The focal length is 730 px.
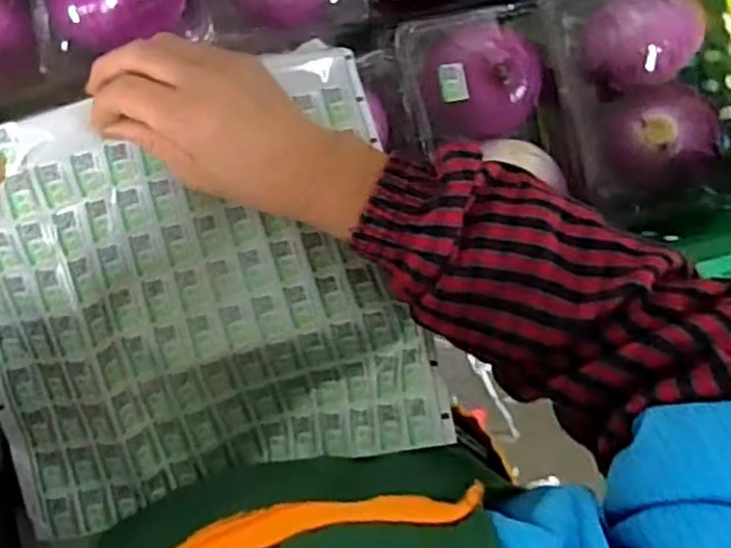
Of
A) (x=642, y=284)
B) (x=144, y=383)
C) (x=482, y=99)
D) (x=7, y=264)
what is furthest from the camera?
(x=482, y=99)

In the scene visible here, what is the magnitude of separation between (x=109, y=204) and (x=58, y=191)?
31mm

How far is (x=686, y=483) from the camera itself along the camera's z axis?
0.297 meters

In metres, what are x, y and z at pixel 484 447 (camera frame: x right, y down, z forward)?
(0.091, 0.133, 0.623)

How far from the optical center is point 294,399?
459 millimetres

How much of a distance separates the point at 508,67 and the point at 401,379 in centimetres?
21.7

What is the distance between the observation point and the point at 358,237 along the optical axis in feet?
1.267

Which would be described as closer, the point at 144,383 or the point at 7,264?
the point at 7,264

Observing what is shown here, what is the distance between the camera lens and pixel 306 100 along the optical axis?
0.448 metres

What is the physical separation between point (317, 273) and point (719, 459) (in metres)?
0.224

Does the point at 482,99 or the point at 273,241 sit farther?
the point at 482,99

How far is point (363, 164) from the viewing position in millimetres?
394

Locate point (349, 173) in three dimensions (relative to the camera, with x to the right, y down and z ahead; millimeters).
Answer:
(-10, -55, 393)

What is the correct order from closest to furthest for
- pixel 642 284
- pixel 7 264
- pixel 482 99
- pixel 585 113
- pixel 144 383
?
pixel 642 284, pixel 7 264, pixel 144 383, pixel 482 99, pixel 585 113

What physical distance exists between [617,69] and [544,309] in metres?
0.247

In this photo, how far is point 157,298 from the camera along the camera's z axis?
43.1 cm

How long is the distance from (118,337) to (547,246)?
246mm

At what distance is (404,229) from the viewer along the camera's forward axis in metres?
0.376

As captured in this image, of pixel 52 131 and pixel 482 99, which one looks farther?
pixel 482 99

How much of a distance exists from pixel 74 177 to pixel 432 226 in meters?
0.201

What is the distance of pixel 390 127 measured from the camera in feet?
1.696

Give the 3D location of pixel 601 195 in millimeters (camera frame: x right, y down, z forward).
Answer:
(183, -66, 595)

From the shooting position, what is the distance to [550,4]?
503mm
